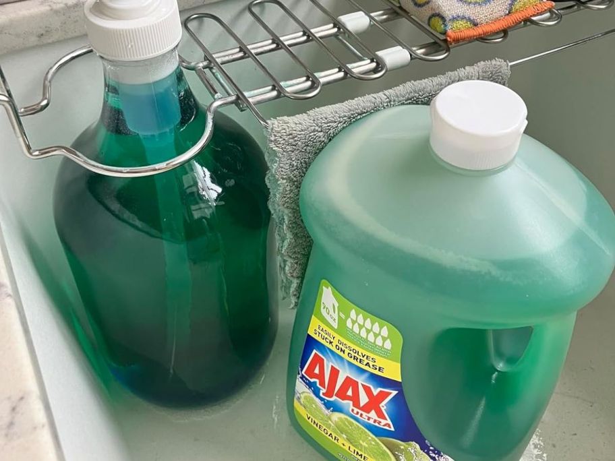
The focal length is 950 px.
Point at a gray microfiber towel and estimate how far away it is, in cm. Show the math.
Pixel: (314, 138)
Endpoints: (272, 213), (500, 59)
Size in the image = sqrt((500 - 272)^2 + (213 - 59)^2) = 275 px
Actual size ≈ 17.0 cm
Depth = focal length * actual size / size in the image = 950 * 17.0 / 275 = 58.7 cm
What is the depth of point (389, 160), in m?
0.545
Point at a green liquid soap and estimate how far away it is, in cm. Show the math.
Pixel: (170, 245)
Endpoints: (129, 70), (197, 402)
Size in the image = sqrt((197 - 129)^2 + (402 - 70)^2) = 339 px
Actual size ≈ 22.3 cm
Depth = focal length * actual size / size in the image = 950 * 22.3 / 339 = 62.5 cm
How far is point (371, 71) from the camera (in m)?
0.608
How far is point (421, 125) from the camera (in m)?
0.563
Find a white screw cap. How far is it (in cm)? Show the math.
Pixel: (477, 125)
Endpoints: (431, 131), (526, 116)
Size in the image = sqrt((526 - 431)^2 + (131 - 116)^2) = 96 px
Actual size ≈ 5.3 cm
Depth = focal length * actual size / size in the image = 950 * 5.3 / 96 = 52.4 cm
